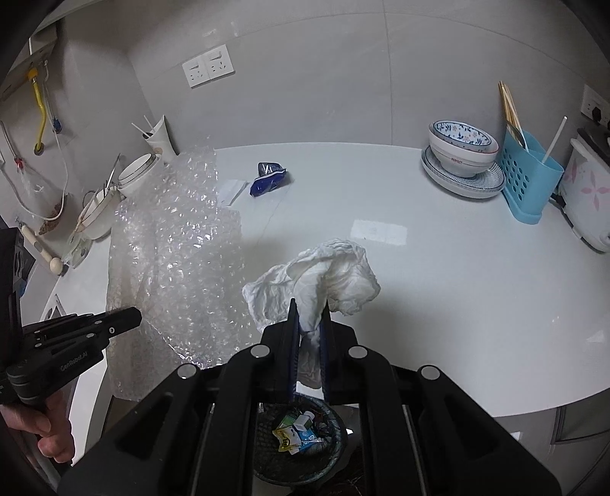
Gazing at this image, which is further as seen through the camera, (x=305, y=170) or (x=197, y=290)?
(x=305, y=170)

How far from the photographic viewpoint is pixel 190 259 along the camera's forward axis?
0.172m

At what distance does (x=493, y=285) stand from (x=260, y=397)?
33.9 centimetres

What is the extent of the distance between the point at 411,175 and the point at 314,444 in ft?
2.642

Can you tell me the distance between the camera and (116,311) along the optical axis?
0.147 meters

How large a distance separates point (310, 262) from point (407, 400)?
0.252ft

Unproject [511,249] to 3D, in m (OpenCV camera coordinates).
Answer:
(0.333, 0.001, 0.284)

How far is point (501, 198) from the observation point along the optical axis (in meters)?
0.354

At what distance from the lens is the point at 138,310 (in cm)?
16.7

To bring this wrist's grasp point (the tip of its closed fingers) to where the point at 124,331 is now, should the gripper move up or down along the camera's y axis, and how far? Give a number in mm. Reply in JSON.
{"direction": "down", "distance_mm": 33}

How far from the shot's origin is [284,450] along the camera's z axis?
1.752 feet

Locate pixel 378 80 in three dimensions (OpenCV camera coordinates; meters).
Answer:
(0.146, -0.360, 0.394)

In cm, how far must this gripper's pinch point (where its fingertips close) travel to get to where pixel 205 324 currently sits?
9.3

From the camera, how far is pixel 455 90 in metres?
0.341

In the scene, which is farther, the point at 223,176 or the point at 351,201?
the point at 223,176

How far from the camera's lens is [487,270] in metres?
0.274

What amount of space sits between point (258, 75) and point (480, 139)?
0.532 meters

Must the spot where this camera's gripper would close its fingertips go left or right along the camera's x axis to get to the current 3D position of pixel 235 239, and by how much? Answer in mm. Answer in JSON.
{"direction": "left", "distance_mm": 57}

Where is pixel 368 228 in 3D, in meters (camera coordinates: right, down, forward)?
(0.091, -0.031, 0.363)

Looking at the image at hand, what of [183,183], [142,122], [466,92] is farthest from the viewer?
[142,122]

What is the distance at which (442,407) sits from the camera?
0.046m

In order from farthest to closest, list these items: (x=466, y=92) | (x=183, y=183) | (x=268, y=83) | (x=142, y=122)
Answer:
(x=142, y=122) → (x=268, y=83) → (x=466, y=92) → (x=183, y=183)

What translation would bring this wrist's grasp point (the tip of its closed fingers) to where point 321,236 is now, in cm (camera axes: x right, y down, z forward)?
(1.6, -5.5, 23.9)

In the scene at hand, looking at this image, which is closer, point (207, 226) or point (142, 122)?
point (207, 226)

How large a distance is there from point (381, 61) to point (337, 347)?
0.523 meters

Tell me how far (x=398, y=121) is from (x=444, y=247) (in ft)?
1.063

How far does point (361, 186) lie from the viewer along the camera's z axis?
1.415 feet
